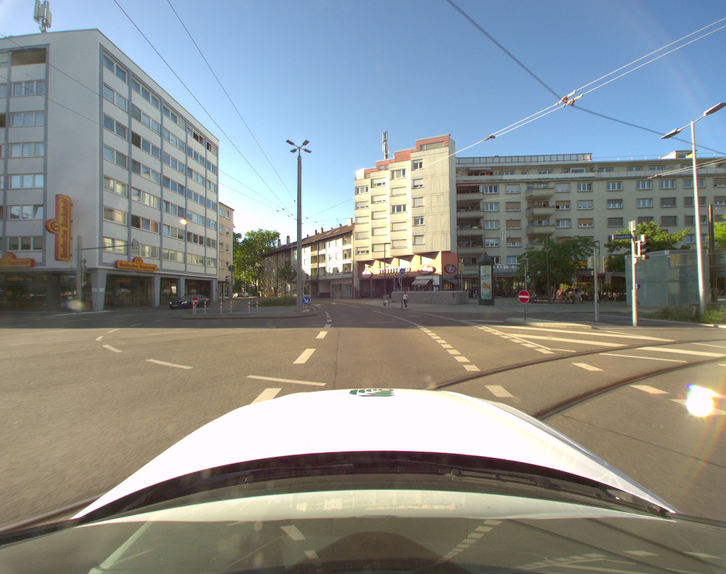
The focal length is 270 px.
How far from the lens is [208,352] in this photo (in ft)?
22.9

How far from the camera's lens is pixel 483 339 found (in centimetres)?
879

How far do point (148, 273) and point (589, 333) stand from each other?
1474 inches

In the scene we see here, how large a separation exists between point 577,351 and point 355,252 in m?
44.3

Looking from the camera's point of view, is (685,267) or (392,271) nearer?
(685,267)

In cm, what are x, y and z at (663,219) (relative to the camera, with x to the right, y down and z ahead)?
(4452, -981, 4087)

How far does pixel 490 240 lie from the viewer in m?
42.2

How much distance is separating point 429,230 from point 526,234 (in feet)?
51.3

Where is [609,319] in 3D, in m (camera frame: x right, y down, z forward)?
(13.76, 1.91, 15.48)

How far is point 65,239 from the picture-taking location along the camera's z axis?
23.6 meters

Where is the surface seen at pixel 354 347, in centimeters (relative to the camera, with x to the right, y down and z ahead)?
(-37, 172, 768)

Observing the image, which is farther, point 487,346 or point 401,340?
point 401,340

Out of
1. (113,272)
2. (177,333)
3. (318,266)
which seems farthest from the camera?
(318,266)

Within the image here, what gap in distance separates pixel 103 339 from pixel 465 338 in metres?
12.4

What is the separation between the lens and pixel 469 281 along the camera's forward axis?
4517 cm

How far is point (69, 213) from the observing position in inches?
941

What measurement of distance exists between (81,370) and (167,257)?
1286 inches

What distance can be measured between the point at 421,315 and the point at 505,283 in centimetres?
3283

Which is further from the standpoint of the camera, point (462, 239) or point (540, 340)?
point (462, 239)

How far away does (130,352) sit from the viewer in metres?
6.97

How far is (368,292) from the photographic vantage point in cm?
5363

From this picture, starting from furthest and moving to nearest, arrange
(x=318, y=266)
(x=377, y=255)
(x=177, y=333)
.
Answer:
1. (x=318, y=266)
2. (x=377, y=255)
3. (x=177, y=333)

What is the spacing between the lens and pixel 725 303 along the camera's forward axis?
12810mm
